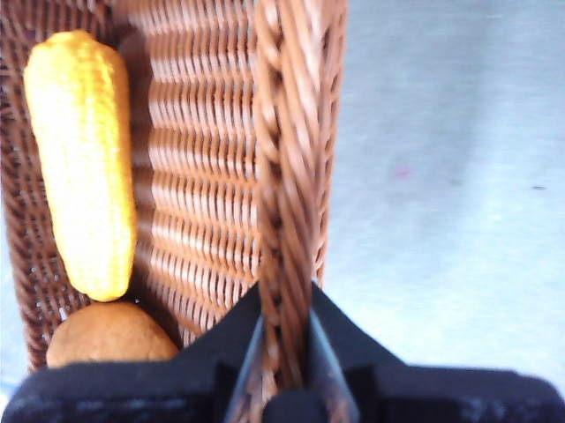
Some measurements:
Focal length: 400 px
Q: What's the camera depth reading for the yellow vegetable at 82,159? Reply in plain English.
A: About 19.6cm.
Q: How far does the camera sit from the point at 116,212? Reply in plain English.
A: Around 21.0cm.
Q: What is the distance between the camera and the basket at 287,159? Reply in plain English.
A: Its depth is about 9.8cm.
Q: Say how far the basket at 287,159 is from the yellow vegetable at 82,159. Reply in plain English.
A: Roughly 14.1cm.
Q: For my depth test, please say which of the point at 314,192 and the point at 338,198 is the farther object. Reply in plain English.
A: That's the point at 338,198.
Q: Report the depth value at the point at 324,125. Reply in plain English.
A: Looks like 10.4cm.
